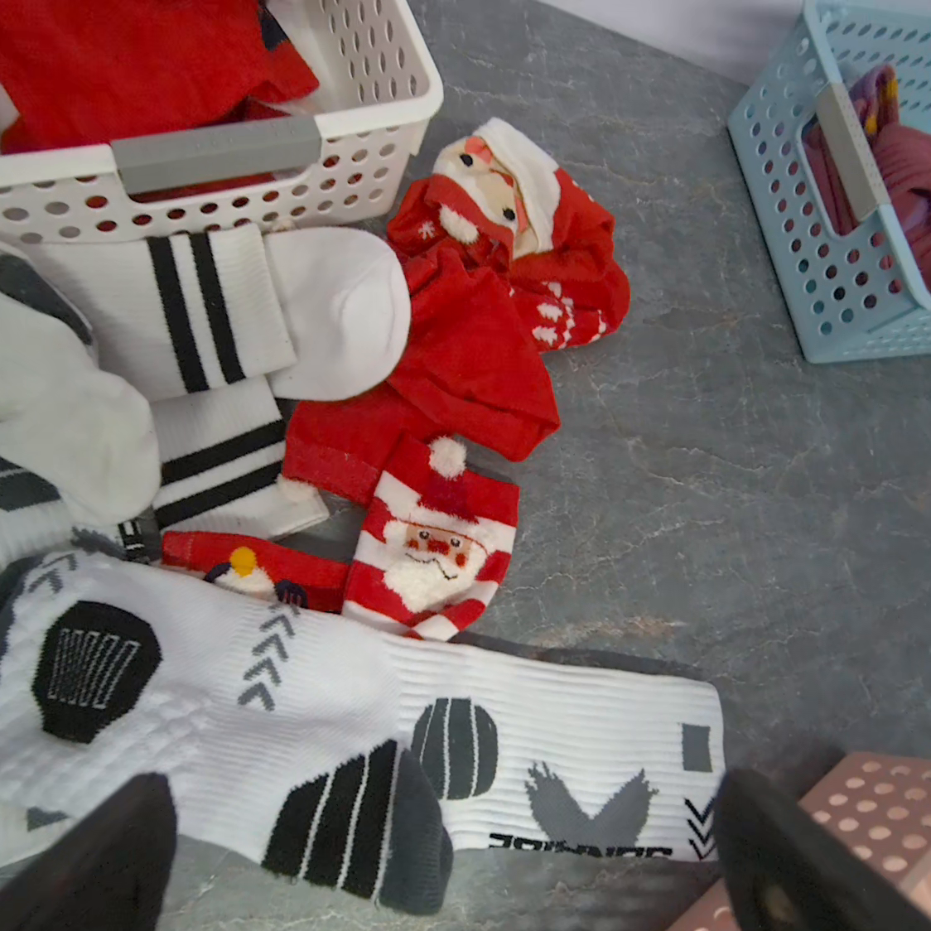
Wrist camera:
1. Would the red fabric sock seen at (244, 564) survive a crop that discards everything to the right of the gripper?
yes
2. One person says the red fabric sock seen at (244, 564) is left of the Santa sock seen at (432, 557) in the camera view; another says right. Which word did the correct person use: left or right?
left
